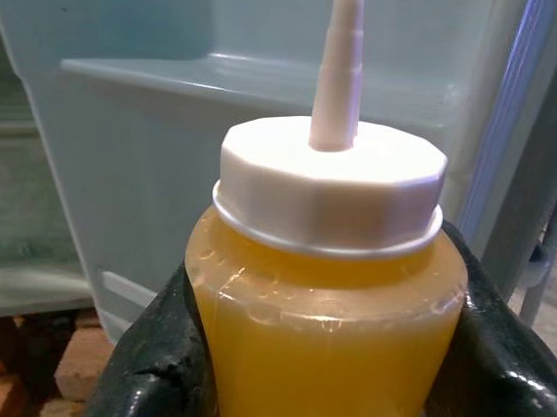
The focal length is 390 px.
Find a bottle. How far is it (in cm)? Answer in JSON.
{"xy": [327, 273], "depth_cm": 5.8}
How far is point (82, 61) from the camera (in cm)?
30.3
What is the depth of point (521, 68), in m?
0.169
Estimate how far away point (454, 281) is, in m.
0.063
